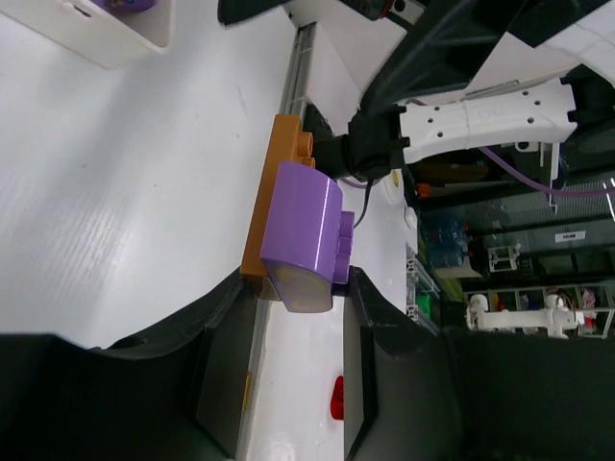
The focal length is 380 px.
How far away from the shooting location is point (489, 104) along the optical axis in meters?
0.451

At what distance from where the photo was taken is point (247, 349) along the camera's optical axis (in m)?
0.126

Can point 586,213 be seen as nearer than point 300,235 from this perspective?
No

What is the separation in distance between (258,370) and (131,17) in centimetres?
35.3

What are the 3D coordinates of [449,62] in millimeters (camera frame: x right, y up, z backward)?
(65, 79, -172)

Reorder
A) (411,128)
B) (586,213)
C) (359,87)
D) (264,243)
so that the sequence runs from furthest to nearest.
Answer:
(586,213) → (359,87) → (411,128) → (264,243)

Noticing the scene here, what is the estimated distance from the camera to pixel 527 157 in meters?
0.725

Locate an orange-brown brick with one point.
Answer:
(266, 191)

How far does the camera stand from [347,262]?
122mm

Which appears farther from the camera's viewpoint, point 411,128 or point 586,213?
point 586,213

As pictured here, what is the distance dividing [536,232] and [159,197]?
4305 millimetres

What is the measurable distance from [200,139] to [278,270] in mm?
314

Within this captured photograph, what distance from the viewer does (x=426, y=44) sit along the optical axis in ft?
0.443

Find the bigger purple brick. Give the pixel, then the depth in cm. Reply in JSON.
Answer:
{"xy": [306, 230], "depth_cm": 10.8}

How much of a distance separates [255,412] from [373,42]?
647 mm

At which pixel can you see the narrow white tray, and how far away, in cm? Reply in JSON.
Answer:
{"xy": [115, 40], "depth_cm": 26.9}

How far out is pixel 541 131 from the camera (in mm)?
435

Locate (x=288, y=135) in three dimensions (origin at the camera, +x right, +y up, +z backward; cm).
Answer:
(-0.7, 3.6, -13.7)

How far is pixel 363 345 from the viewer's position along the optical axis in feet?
0.254

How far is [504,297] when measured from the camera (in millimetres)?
4046
